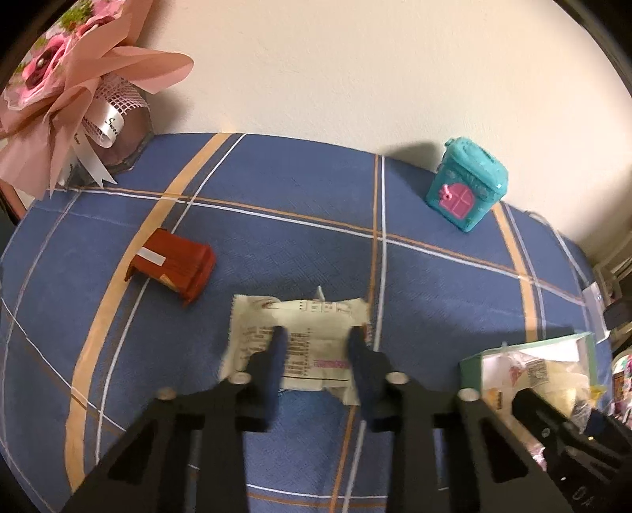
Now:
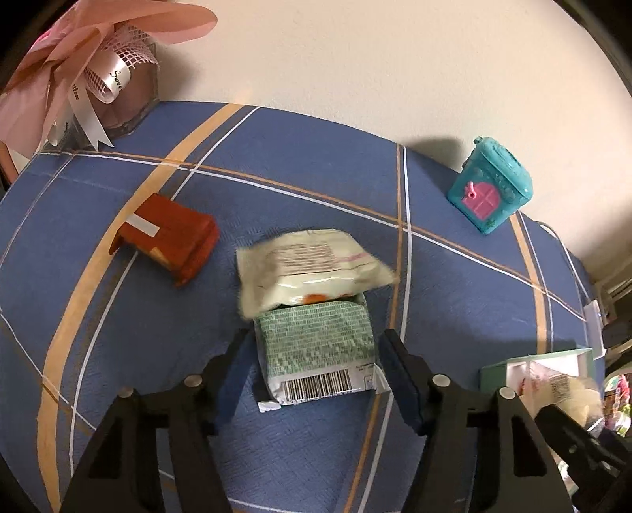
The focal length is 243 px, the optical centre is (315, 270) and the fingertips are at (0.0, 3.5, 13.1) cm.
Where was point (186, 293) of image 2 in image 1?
[191, 311]
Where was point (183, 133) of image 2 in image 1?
[179, 166]
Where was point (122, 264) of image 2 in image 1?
[136, 289]
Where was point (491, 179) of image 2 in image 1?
[463, 180]
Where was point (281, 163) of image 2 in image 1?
[266, 189]
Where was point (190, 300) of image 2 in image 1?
[195, 317]
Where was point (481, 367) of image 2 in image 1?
[460, 360]
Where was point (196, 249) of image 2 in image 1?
[197, 274]
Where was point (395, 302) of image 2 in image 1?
[371, 306]
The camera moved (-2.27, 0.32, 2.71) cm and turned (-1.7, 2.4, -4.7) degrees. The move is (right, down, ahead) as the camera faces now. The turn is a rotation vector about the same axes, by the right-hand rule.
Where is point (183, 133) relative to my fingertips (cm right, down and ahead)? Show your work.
Same point in image 1: (179, 166)
Lens distortion: too large to triangulate
Estimated depth ≈ 21.7 cm
Right of the camera ≈ -15.2 cm
Down from the camera ≈ -15.9 cm
From the fingertips = (right, down, depth) - fingertips = (-15.2, -15.9, 21.7) - (0.0, 3.5, 13.1) = (-15.2, -19.4, 8.6) cm
Between the fingers? no
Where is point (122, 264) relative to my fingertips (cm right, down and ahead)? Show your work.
Same point in image 1: (136, 289)
Lens distortion: too large to triangulate
Estimated depth ≈ 13.7 cm
Right of the camera ≈ -14.1 cm
Down from the camera ≈ -0.5 cm
From the fingertips = (right, down, depth) - fingertips = (-14.1, -0.5, 13.7) - (0.0, 3.5, 13.1) = (-14.1, -4.0, 0.6) cm
Between the fingers? no
